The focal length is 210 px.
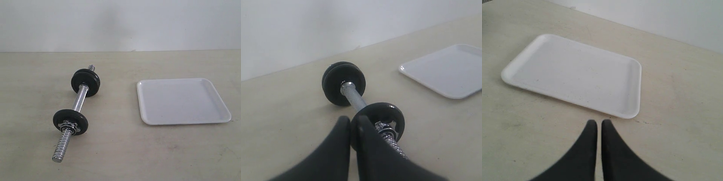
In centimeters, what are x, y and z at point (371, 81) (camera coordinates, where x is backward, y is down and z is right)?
(-53.9, -2.1, 2.5)

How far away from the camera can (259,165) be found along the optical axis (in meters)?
0.351

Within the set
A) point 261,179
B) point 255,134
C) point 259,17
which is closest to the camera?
point 261,179

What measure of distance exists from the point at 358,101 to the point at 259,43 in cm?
41.0

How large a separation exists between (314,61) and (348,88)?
32.5 cm

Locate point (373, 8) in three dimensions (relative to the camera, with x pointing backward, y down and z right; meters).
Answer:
(-0.693, -0.266, 0.040)

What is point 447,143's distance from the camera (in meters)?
0.356

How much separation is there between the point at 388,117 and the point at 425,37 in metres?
0.542

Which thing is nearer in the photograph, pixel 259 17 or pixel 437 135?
pixel 437 135

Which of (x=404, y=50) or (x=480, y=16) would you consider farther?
(x=480, y=16)

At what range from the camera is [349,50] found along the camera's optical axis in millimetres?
732

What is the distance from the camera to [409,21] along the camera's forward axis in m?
0.775

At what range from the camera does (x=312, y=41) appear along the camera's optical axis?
0.665 meters

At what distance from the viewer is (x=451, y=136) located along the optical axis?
0.368m

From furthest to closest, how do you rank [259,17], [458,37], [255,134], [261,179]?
[458,37]
[259,17]
[255,134]
[261,179]

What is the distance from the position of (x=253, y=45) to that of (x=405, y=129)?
0.479 m

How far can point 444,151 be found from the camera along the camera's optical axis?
343 mm

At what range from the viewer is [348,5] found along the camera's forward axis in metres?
0.653

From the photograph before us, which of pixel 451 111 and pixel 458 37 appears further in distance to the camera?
pixel 458 37

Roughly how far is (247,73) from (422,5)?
62.3 cm

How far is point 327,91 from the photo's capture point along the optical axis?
0.416 metres

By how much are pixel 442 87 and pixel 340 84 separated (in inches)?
9.03

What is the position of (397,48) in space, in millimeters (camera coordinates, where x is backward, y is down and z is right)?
(-706, -139, 119)
